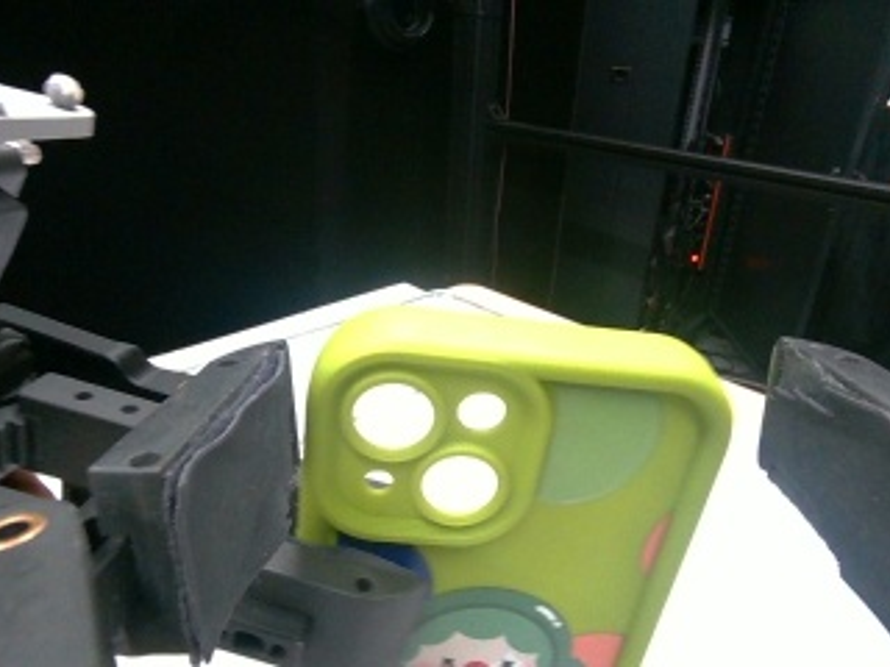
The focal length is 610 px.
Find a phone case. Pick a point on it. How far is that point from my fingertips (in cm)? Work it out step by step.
Where the fingertips would meet: pixel (524, 379), depth ≈ 11.2 cm
Phone case: pixel (515, 437), depth ≈ 10.2 cm
Ahead = object depth − fingertip depth = 10.2 − 11.2 = -1.0 cm
Right of the fingertips ≈ -0.2 cm
Down from the fingertips ≈ 0.9 cm
Straight-line distance = √(ahead² + right² + down²) = √((-1.0)² + (-0.2)² + 0.9²) = 1.4 cm
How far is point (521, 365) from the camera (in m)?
0.10
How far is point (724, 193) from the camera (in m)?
1.86
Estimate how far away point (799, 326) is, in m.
1.58
